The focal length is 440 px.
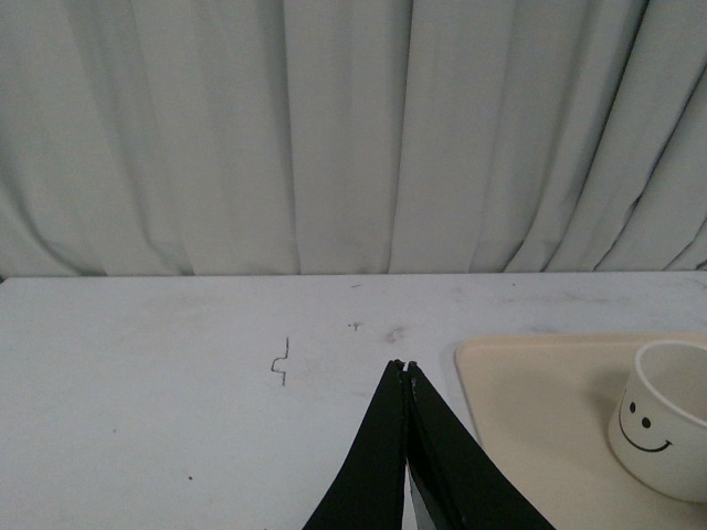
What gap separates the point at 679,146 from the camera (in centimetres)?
49.5

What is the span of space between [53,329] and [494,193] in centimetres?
54.4

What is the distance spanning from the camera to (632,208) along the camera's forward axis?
21.66 inches

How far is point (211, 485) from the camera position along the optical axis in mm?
345

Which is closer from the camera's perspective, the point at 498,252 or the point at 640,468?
the point at 640,468

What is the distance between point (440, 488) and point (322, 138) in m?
0.448

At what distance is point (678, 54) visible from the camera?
1.434ft

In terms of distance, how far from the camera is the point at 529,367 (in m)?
0.456

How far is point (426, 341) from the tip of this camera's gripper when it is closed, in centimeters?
40.1

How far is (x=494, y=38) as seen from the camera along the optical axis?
424 millimetres

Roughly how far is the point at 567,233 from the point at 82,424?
581mm

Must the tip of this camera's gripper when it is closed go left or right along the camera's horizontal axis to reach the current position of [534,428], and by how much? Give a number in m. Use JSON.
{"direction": "right", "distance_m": 0.152}

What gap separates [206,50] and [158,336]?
30.7 cm

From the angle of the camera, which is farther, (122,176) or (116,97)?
(122,176)

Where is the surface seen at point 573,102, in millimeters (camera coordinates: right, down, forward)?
(233, -179, 461)

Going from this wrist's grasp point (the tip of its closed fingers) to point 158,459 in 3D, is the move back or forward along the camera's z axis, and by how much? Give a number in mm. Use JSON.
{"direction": "forward", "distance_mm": 260}

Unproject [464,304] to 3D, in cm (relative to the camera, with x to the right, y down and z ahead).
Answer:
(14.0, 4.1, 55.4)

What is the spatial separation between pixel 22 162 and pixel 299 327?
36.4cm

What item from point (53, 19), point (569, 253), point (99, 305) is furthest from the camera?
point (569, 253)

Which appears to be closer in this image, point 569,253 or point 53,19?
point 53,19

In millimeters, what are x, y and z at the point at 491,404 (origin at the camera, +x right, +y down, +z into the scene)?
(130, 126, 415)

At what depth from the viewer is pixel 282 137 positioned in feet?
1.585

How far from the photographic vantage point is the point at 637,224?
1.832ft

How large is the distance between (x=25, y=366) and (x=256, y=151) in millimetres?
332

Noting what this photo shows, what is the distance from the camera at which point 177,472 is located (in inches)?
13.91

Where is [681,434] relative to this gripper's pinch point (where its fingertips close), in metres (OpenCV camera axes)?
(0.218, 0.091, 0.200)

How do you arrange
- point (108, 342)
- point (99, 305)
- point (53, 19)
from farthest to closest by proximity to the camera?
point (99, 305), point (108, 342), point (53, 19)
